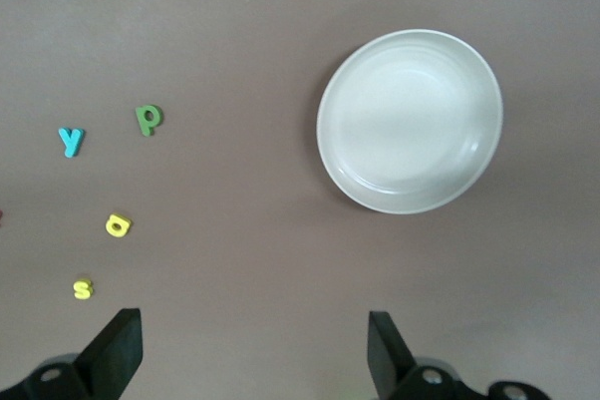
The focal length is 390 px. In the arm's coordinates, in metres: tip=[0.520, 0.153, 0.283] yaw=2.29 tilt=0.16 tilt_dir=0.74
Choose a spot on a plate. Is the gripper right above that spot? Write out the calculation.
Plate: at (411, 117)
Spot straight below the gripper: (270, 162)
Offset right in the picture ≈ 0.156 m
Offset up in the picture ≈ 0.051 m
Picture right, in the arm's axes = (cos(yaw), sin(yaw)) = (cos(2.29), sin(2.29)) = (-0.659, 0.752)
Picture up, in the arm's axes = (-sin(yaw), cos(yaw)) = (-0.752, -0.659)
Move = offset right × picture right + offset up × picture up = 0.156 × (-0.659, 0.752) + 0.051 × (-0.752, -0.659) = (-0.141, 0.084) m
New position = tip + move = (0.520, 0.153) + (-0.141, 0.084) = (0.379, 0.237) m
Length of the move = √((-0.141)² + 0.084²) = 0.164 m
Lined up (within 0.02 m)? 0.164 ≥ 0.02, so no
